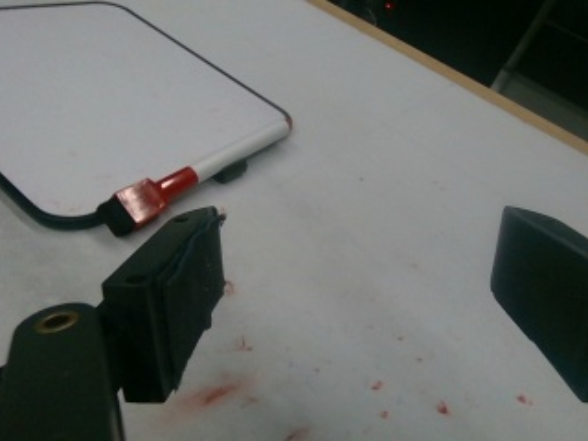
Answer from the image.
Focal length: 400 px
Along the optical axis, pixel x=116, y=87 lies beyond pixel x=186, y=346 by 173 millimetres.
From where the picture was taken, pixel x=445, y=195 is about 257 millimetres away.
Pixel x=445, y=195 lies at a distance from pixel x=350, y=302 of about 120 millimetres.
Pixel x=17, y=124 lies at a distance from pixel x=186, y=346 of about 190 millimetres.
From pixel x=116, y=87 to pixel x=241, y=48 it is 126 millimetres.
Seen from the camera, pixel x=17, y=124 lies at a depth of 210 millimetres.
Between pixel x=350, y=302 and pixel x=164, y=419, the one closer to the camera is pixel x=164, y=419.
